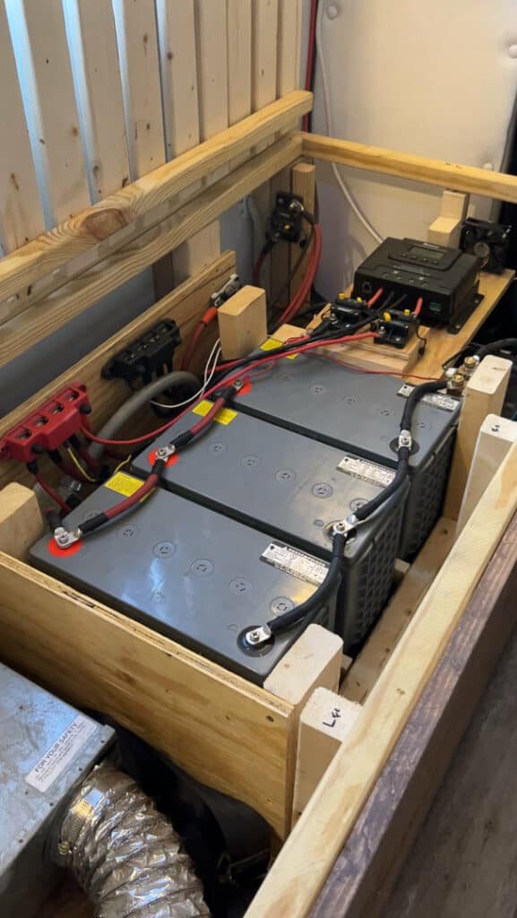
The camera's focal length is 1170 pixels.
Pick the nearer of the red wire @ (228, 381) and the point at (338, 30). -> The red wire @ (228, 381)
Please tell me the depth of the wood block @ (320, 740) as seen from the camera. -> 1.45 meters
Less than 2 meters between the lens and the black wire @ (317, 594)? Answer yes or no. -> Yes
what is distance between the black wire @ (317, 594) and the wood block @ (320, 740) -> 0.26 meters
